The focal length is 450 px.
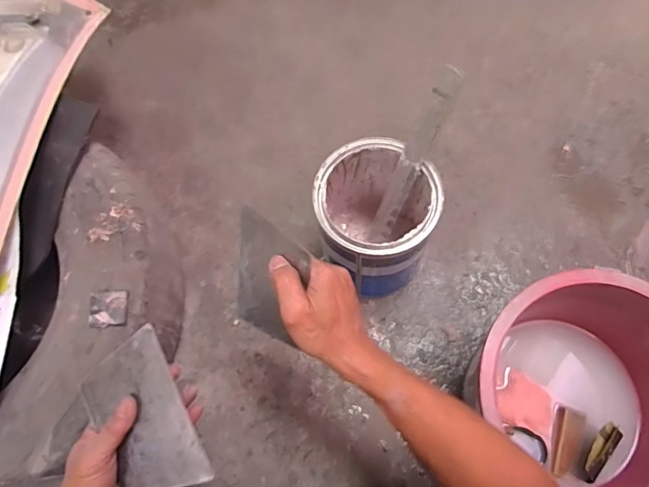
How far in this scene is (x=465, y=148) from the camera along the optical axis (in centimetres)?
84.7

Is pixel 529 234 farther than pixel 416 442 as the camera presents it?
Yes

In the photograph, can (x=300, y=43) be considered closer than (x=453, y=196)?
No

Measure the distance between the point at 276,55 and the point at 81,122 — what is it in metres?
0.416

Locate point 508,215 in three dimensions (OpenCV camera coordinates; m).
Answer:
(0.325, -0.050, 0.787)

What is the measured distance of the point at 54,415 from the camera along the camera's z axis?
535 mm

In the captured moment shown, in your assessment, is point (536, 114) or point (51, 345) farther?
point (536, 114)

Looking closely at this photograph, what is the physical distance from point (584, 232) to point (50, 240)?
84.8cm

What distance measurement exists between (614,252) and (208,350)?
69.7cm

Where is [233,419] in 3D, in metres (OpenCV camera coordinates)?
(-0.139, 0.271, 0.693)

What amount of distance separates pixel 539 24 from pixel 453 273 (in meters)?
0.595

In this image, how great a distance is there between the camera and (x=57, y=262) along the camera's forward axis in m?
0.663

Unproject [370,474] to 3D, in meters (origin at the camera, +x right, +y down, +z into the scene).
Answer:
(0.068, 0.340, 0.653)

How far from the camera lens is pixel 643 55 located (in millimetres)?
903

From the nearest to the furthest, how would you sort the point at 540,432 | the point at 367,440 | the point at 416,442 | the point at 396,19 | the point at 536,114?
the point at 416,442, the point at 540,432, the point at 367,440, the point at 536,114, the point at 396,19

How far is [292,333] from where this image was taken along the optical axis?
0.400 m

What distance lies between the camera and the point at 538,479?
364 millimetres

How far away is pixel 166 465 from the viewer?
402 millimetres

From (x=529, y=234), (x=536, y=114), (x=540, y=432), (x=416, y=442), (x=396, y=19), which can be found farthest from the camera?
(x=396, y=19)

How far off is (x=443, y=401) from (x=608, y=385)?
35.2 cm

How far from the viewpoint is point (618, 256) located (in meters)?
0.745

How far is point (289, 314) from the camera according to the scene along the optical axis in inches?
15.62

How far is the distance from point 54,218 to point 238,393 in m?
0.371
